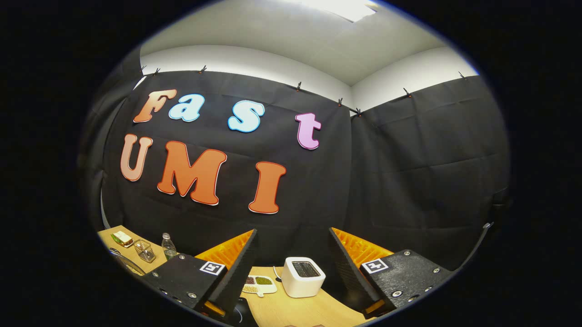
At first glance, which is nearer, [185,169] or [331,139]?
[185,169]

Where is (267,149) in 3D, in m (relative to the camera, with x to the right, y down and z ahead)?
(-0.140, -0.112, 0.806)

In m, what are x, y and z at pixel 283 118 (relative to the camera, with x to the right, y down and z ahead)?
(-0.058, -0.358, 0.901)

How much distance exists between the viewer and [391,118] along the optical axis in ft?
3.012

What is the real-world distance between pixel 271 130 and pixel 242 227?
646mm

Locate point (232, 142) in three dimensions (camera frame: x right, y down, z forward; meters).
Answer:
(-0.321, -0.150, 0.723)

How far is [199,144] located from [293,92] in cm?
81.8

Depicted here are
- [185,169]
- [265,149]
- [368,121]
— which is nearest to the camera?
[185,169]

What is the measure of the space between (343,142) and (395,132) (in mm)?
434

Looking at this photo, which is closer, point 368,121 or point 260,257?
point 260,257

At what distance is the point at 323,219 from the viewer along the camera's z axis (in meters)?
0.871

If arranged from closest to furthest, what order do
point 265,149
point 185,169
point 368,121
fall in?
point 185,169 < point 265,149 < point 368,121

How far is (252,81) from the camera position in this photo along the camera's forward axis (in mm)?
880

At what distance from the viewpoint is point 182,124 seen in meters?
0.605

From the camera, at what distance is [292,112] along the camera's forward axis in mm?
949

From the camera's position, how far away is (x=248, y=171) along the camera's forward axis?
0.733 metres

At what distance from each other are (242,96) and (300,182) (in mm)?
737

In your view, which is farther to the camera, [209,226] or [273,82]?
[273,82]

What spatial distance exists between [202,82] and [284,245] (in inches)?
52.03

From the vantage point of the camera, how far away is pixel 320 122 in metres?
1.041

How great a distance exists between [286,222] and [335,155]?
0.626 meters

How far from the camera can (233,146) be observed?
2.374 feet

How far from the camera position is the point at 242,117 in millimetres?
778
